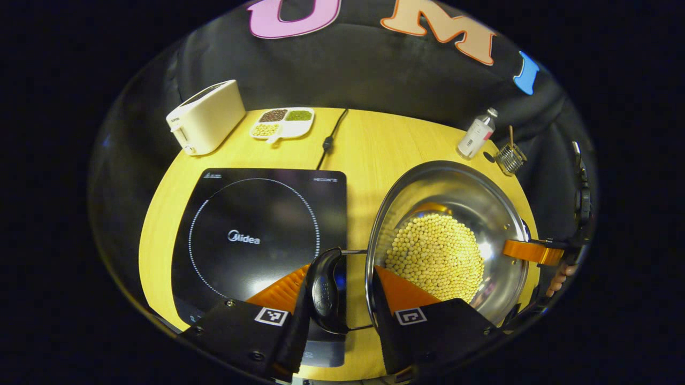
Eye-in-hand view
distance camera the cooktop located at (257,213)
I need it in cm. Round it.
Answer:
Roughly 20 centimetres
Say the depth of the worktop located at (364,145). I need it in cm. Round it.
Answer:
Roughly 35 centimetres
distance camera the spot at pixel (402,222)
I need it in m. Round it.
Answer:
Roughly 0.20 metres
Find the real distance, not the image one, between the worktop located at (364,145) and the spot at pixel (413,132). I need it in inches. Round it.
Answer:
Roughly 6 inches
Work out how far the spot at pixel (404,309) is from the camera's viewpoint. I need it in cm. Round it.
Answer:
Roughly 7 centimetres
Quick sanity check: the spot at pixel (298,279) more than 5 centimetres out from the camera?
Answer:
Yep
